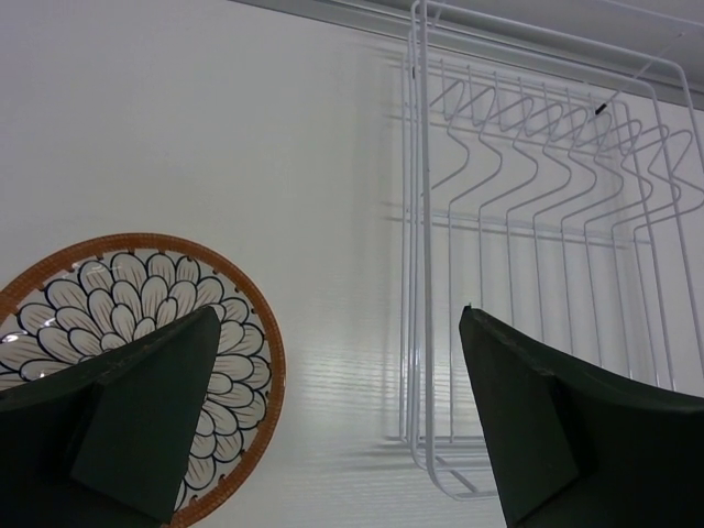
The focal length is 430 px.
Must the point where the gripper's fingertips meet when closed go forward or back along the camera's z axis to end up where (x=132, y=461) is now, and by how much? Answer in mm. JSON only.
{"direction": "back", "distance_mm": 57}

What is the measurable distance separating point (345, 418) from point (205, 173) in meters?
0.238

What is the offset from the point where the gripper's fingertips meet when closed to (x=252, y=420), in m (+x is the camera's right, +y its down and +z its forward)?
(-0.068, 0.094, 0.161)

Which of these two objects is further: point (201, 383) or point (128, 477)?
point (201, 383)

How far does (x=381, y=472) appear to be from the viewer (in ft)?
1.121

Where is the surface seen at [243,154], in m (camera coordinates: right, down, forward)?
(-0.101, -0.098, 0.385)

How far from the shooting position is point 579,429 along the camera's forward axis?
72mm

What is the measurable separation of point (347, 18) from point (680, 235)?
1.369 feet

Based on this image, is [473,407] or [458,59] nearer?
[473,407]

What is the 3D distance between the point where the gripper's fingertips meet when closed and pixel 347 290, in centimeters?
22.6

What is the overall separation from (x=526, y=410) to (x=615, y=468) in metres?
0.031

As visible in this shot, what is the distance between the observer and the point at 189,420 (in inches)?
4.87

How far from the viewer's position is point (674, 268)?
1.549 feet

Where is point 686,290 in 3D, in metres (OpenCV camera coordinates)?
(0.364, 0.029, 0.469)

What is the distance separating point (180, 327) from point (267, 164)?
289 millimetres

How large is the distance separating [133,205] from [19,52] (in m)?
0.166

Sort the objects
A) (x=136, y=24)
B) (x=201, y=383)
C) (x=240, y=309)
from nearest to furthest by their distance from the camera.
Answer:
(x=201, y=383)
(x=240, y=309)
(x=136, y=24)

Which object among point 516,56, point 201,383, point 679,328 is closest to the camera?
point 201,383

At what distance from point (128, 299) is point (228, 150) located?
153 mm

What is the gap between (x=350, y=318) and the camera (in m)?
0.369

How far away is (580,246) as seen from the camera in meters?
0.449

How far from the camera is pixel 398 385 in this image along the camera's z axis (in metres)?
0.364

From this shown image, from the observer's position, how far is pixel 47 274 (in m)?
0.296

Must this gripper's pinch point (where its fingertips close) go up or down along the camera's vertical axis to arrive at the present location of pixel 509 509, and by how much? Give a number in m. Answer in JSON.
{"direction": "down", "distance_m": 0.042}

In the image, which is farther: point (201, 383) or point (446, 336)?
point (446, 336)

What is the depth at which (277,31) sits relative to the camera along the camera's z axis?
42.9 centimetres

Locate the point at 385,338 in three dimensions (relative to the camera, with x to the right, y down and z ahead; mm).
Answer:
(25, 64, 372)
